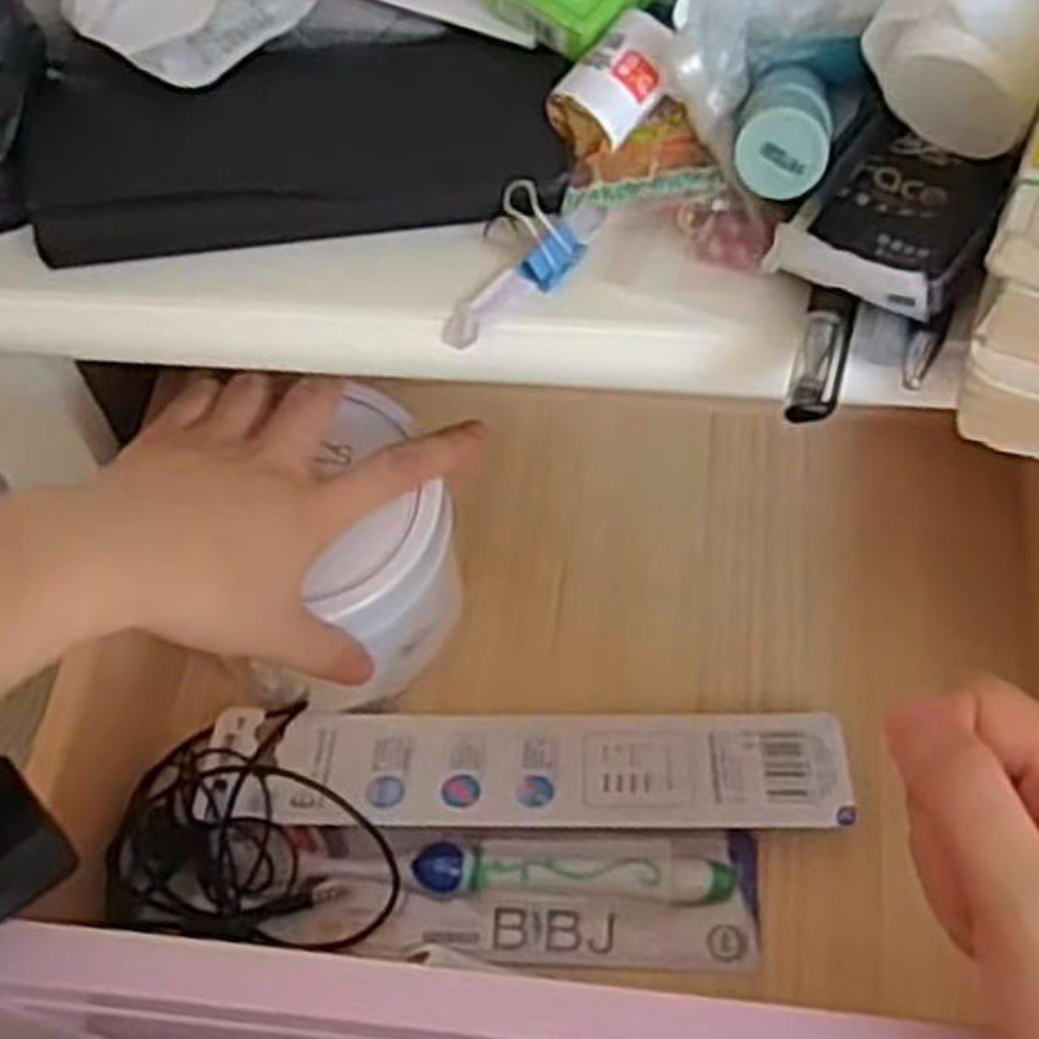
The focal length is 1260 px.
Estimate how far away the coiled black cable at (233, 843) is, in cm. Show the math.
Opposite edges: (104, 864), (399, 864)
Real size ~ 10.8 cm
Size in pixels = 399 - 104 = 295 px
Depth = focal length * real size / size in pixels = 1260 * 10.8 / 295 = 46.1 cm
